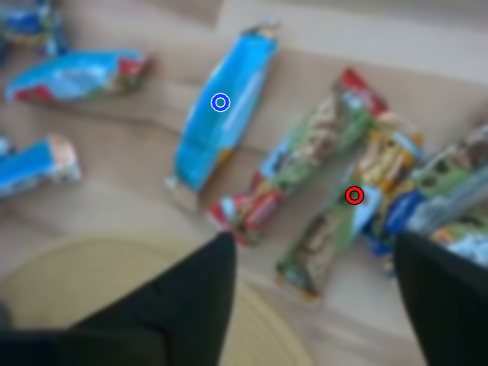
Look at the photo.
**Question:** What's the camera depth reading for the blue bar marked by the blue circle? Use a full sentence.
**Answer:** From the lens, the blue bar marked by the blue circle is about 0.246 metres away.

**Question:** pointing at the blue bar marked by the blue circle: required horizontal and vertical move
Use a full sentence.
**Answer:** The alignment correction needed for the blue bar marked by the blue circle in the gripper's frame is 0.055 metres left and 0.020 metres up.

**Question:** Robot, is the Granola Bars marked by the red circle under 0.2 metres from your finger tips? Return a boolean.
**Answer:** true

